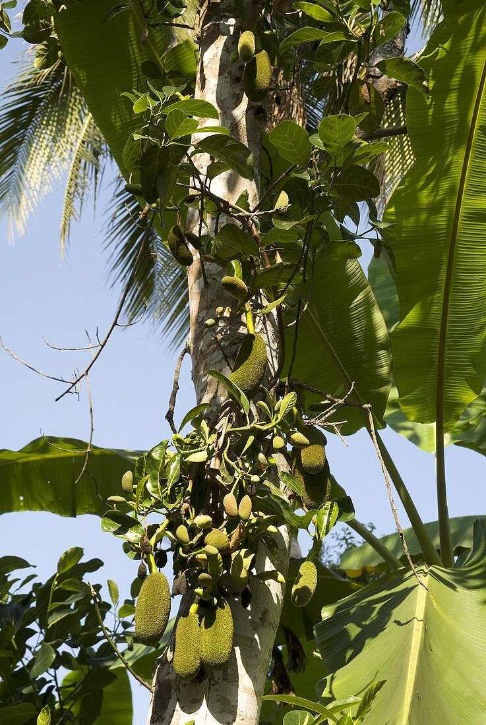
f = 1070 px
Between the green jackfruit at [152, 609] and the spot at pixel [318, 431], which is at greater depth?

spot at pixel [318, 431]

What's the distance to the bare twig at [175, 388] from the camera position in m? Roughly is fine. Just the number.

3.7

What is the Euclidean distance between the bare twig at [175, 388] and the green jackfruit at [152, 609] in m? Roughly is fine. Just the number.

1.0

